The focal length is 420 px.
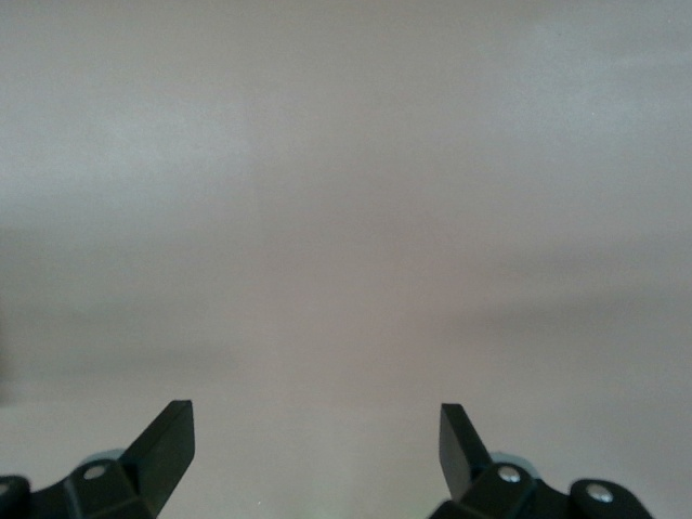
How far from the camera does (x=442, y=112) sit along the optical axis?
20.21 inches

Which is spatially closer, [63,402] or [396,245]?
[396,245]

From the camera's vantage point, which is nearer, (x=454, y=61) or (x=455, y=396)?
(x=454, y=61)

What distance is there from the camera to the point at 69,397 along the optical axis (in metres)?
0.605

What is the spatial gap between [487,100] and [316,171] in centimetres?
22.8

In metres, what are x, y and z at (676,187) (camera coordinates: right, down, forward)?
(0.415, -0.090, 0.518)

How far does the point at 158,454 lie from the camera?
122 millimetres

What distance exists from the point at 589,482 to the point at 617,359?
0.561 metres

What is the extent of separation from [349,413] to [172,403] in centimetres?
48.0

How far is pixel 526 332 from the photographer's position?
1.836 feet

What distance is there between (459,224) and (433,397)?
0.242 m

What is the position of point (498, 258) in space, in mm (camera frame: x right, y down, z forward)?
(199, -1, 543)

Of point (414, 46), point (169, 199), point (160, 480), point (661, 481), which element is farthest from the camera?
point (661, 481)

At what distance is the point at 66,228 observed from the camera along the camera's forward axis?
0.560 m

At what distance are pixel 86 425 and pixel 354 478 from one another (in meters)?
0.403

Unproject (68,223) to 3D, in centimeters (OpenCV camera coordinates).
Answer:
(-37.1, -4.8, 55.9)

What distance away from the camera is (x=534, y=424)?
583 mm

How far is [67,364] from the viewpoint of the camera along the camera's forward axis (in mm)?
596

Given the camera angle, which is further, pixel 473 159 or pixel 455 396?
pixel 455 396

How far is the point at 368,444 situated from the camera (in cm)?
60.0

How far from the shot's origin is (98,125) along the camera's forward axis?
534 mm

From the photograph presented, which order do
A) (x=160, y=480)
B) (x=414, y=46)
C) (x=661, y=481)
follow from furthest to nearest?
(x=661, y=481) > (x=414, y=46) > (x=160, y=480)

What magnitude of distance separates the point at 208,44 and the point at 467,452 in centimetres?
54.5
